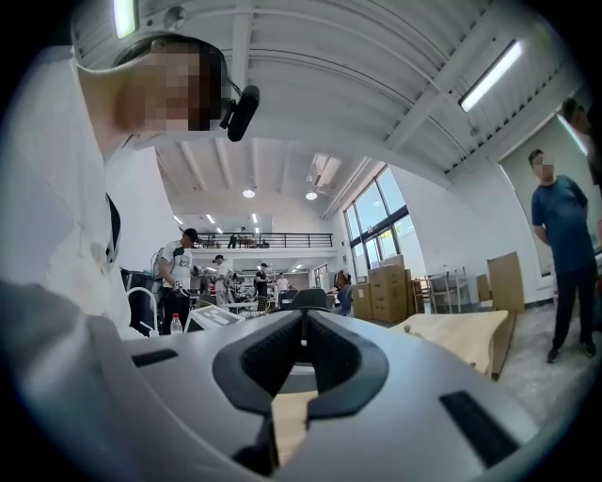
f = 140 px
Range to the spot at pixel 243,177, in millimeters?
6272 millimeters.
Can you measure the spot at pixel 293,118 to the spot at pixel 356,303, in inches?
146.1 inches.
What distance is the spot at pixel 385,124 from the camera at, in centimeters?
142.6 centimeters.
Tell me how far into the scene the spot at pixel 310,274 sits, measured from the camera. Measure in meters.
7.642 meters.
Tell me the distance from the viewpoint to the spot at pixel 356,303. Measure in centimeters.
315.4 centimeters.
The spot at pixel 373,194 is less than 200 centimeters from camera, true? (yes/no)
No.
